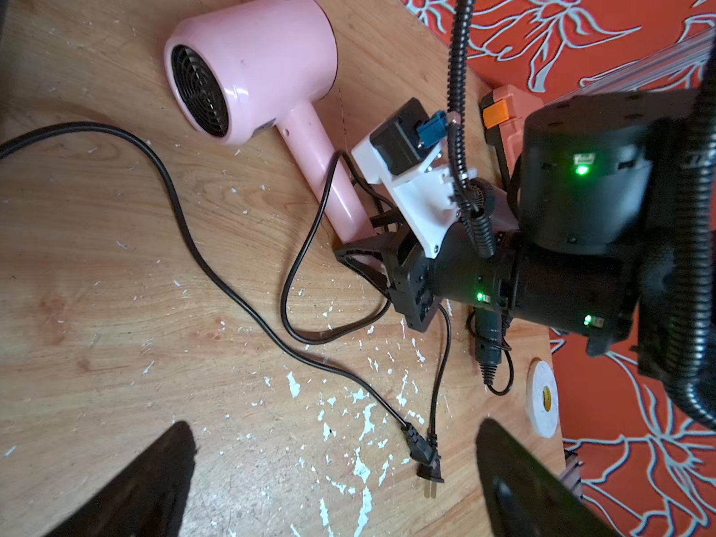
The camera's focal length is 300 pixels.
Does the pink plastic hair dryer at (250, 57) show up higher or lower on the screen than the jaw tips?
higher

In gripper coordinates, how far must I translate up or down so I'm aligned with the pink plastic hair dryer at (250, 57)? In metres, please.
up 0.110 m

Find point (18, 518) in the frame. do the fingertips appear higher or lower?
higher

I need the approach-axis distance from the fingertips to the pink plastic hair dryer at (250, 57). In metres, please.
roughly 0.169 m

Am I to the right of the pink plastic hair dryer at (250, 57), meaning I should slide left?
yes

